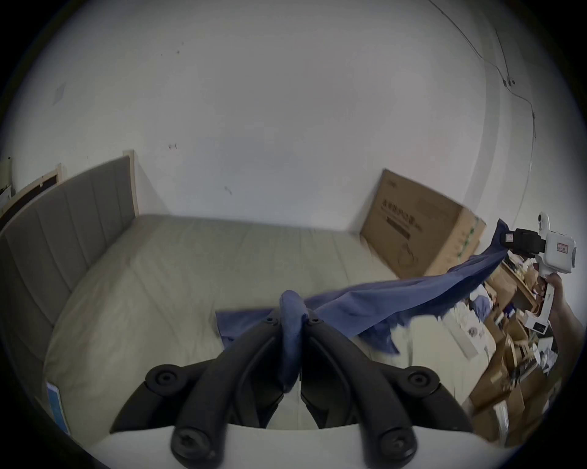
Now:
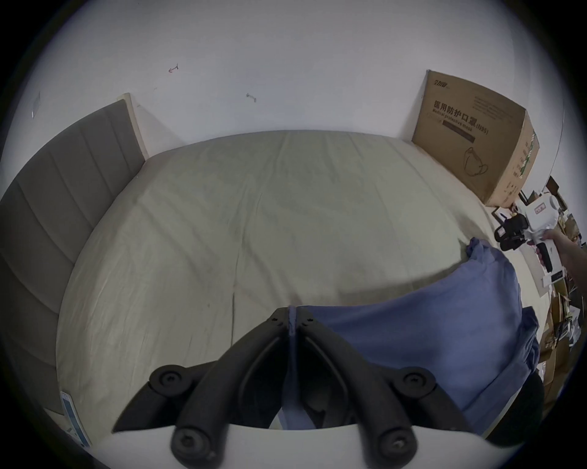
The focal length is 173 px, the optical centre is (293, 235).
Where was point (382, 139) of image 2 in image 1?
[329, 235]
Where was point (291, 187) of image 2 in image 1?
[240, 288]
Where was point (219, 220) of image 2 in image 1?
[191, 305]
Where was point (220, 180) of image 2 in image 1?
[194, 270]
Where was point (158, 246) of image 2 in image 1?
[150, 311]
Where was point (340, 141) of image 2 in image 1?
[291, 240]
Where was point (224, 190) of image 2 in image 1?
[196, 281]
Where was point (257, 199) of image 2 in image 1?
[216, 294]
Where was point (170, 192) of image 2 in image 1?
[157, 268]
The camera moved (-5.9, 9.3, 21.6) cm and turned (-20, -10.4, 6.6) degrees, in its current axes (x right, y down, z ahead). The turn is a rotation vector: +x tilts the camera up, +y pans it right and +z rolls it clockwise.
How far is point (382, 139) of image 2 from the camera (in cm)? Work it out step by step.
In image 1: (329, 235)
Lens distortion: too large to triangulate
Depth by eye ≈ 70.0 cm
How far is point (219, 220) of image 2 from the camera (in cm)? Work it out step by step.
In image 1: (191, 305)
Lens distortion: too large to triangulate
Depth by eye ≈ 30.5 cm
